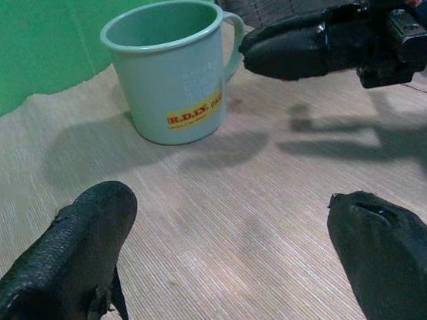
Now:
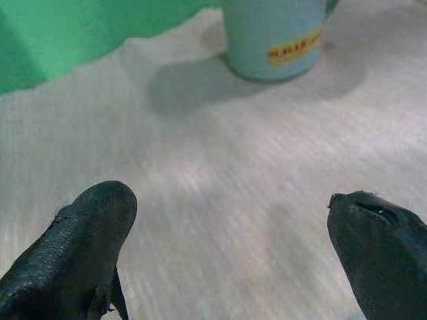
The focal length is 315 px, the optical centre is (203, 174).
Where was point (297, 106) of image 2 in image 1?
[201, 173]
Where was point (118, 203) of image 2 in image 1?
on the gripper
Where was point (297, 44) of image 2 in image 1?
[196, 109]
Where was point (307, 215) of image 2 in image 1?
[203, 307]
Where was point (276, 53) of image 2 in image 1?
[176, 119]
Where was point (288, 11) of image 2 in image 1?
[182, 81]
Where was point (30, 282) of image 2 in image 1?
on the gripper
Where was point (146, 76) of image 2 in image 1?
[47, 140]
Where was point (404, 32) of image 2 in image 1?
[304, 91]
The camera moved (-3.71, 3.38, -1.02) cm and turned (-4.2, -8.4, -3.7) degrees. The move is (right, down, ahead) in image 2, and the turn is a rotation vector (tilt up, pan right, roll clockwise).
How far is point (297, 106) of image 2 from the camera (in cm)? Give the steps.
Match in image 1: (201, 173)
Lens distortion: small
Without the rotation = (201, 173) rotated by (4.2, 8.4, 3.7) degrees = (248, 151)
Shift in x = 248 - 297 = -49 px
Pixels from centre = 248 - 203 = 45 px
Depth = (focal length * move right - pixels from centre * move ahead) / shift = (315 * (-3.71) - 45 * (-1.02)) / (-49) = (-1168.65 - (-45.9)) / (-49) = -1122.75 / (-49) = 22.9 cm
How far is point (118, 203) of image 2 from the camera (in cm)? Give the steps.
Match in image 1: it moves with the camera, so can't triangulate
Depth by eye: about 9.1 cm
